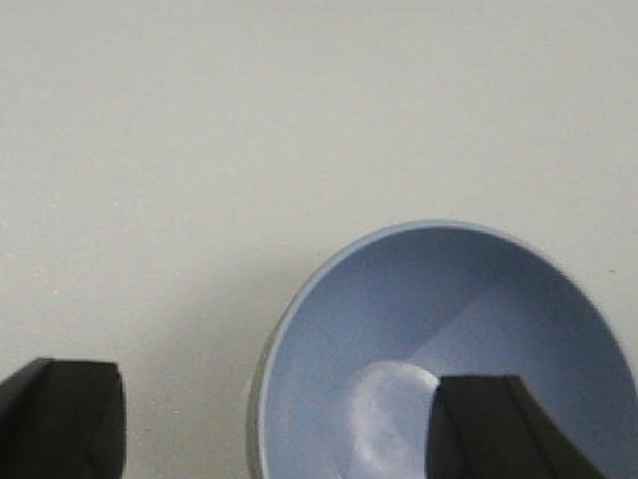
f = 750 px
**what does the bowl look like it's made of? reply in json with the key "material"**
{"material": "plastic"}

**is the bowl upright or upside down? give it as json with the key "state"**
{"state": "upright"}

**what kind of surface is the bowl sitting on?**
a plain, light grey surface

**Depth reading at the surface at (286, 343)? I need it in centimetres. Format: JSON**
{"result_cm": 25.1}

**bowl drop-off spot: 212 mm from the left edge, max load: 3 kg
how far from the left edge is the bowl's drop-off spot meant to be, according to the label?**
212 mm

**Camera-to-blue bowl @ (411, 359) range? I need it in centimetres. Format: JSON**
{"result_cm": 29.7}

